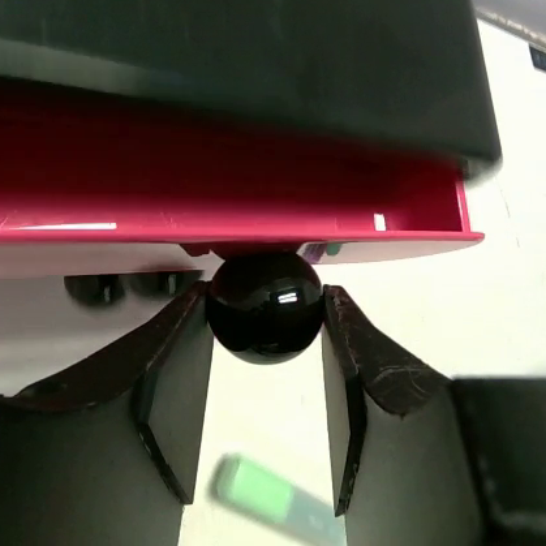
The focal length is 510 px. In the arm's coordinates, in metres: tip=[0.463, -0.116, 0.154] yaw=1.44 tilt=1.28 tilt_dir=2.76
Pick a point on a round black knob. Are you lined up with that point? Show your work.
Round black knob: pixel (265, 312)
Spot straight below the gripper: (267, 295)
Gap right in the picture ≈ -0.017 m
Gap up in the picture ≈ -0.009 m
Picture right, in the arm's axes = (cos(yaw), sin(yaw)) = (cos(1.44), sin(1.44)) = (0.130, 0.991)
Picture up, in the arm's axes = (-sin(yaw), cos(yaw)) = (-0.991, 0.130)
Move = gap right × picture right + gap up × picture up = -0.017 × (0.130, 0.991) + (-0.009) × (-0.991, 0.130) = (0.007, -0.018) m
Goal = tip + move = (0.463, -0.116) + (0.007, -0.018) = (0.470, -0.134) m
Distance to move = √(0.007² + (-0.018)²) = 0.019 m
Lined up (within 0.02 m)? 0.019 < 0.02, so yes
